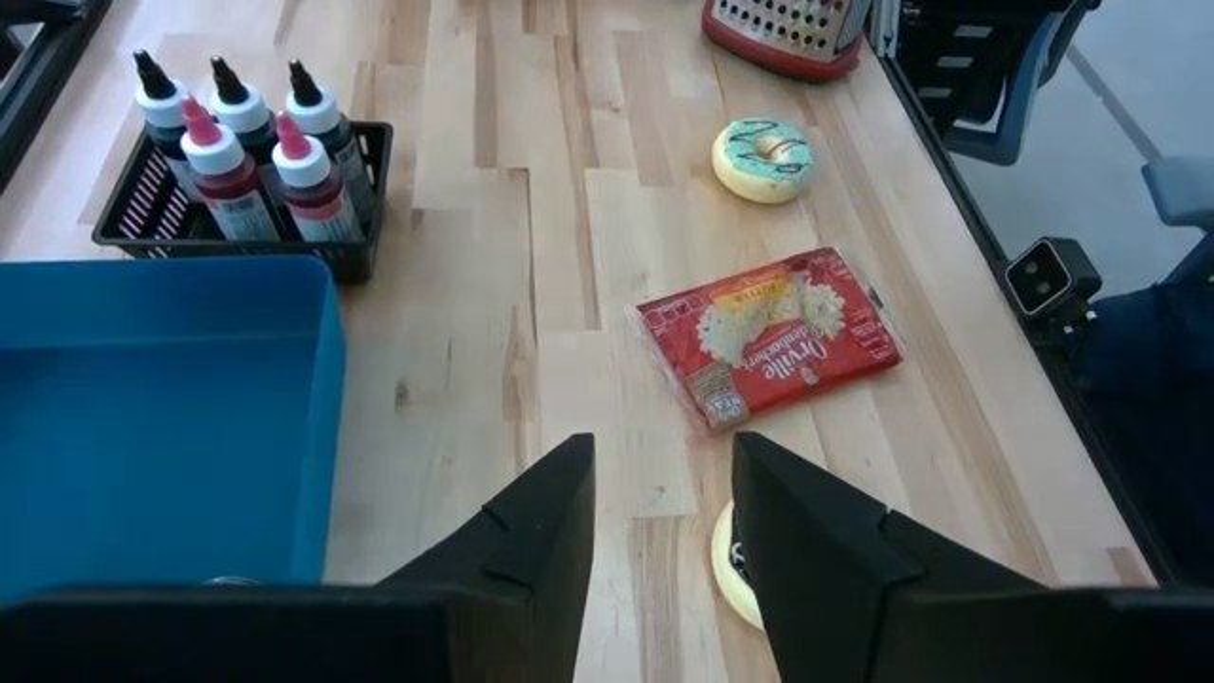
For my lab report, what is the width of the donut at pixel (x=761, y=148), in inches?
roughly 3.1in
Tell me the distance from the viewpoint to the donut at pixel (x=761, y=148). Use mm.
The depth is 493mm.
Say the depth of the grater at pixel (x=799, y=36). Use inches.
22.0in, roughly.
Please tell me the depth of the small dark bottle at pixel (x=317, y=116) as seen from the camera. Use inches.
About 14.0in from the camera.
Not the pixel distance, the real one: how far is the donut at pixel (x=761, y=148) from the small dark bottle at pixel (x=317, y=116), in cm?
Looks like 32.4cm.
